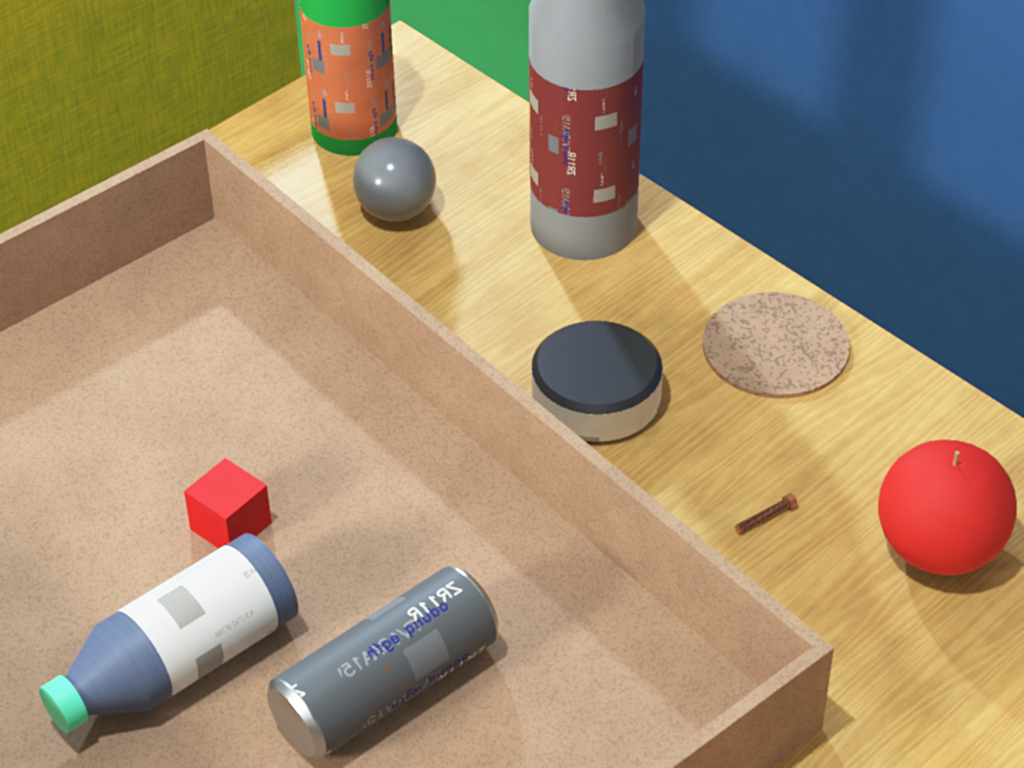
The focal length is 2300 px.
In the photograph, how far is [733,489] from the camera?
1454 millimetres

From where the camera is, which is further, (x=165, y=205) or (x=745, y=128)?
(x=745, y=128)

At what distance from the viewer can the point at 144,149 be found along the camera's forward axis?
189.6 cm

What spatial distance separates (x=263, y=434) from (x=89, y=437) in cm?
11.2

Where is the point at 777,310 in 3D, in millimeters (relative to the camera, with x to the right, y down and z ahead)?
(180, -50, 1563)

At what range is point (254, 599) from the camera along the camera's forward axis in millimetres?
1330

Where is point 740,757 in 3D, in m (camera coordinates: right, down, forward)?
(0.126, 0.206, 1.268)

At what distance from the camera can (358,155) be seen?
1688mm

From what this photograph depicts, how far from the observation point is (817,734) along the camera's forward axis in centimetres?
132.1

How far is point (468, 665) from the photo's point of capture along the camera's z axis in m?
1.355

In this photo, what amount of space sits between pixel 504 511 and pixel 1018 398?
0.596 meters

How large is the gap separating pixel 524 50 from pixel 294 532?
1.596 m

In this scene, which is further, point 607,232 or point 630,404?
point 607,232

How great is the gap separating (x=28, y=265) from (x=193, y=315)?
0.377 ft

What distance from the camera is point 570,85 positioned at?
1.499m

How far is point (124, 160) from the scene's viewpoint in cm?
188.6

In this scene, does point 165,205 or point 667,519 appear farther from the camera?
point 165,205
